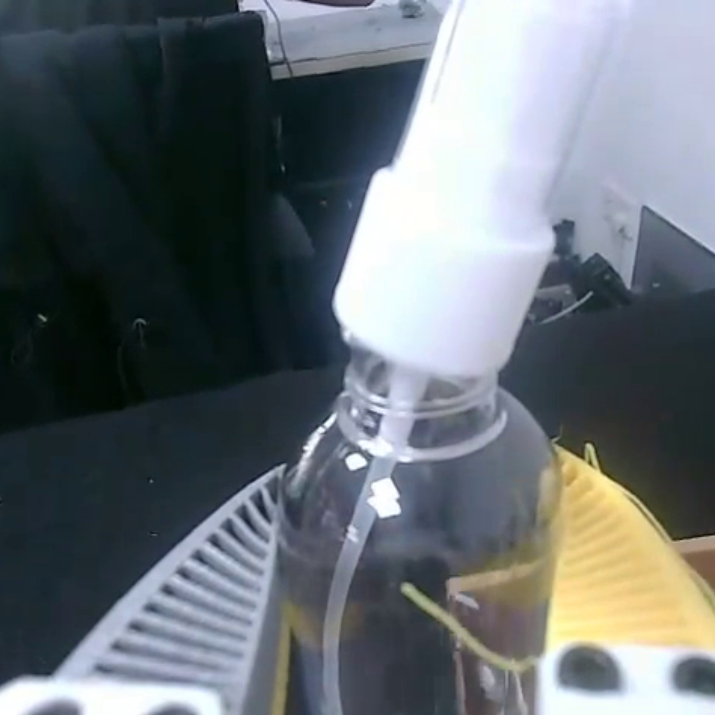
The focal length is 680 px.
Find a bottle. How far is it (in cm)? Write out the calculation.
Location: (462, 497)
Opposite edges: (277, 534), (556, 547)
Size in pixels = √((556 − 277)² + (547 − 534)²) = 279 px
Real size ≈ 4.0 cm
Distance from the camera = focal length × real size / size in pixels = 680 × 4.0 / 279 = 9.7 cm
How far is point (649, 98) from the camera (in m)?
1.347
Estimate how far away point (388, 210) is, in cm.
8.4
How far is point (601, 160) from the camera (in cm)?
158.0
